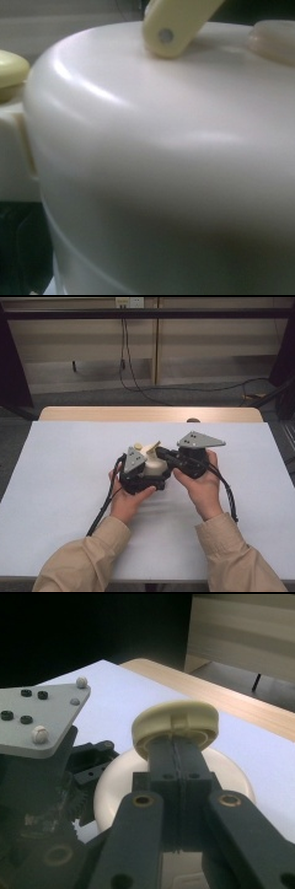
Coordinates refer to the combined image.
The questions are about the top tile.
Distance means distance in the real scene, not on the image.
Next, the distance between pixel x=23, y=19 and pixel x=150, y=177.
around 1.392 metres

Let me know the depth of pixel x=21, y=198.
around 0.067 metres

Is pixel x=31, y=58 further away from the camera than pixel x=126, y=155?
yes

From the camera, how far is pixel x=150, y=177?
around 0.045 metres

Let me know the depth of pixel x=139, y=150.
around 0.046 metres

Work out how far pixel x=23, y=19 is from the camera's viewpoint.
around 1.203 metres

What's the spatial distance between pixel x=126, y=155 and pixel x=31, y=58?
around 1.413 metres

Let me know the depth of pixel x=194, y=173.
around 0.043 metres

